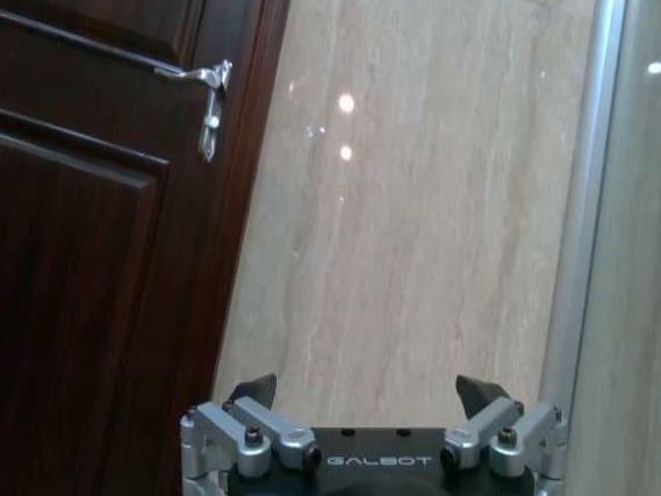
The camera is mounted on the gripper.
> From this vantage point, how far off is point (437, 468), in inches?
4.7 in
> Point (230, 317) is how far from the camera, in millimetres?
573 mm
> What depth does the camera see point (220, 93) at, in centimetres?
69.1 cm
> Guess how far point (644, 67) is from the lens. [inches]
22.9 in
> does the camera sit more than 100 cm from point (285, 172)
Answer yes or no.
No
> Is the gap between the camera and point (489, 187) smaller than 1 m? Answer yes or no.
Yes
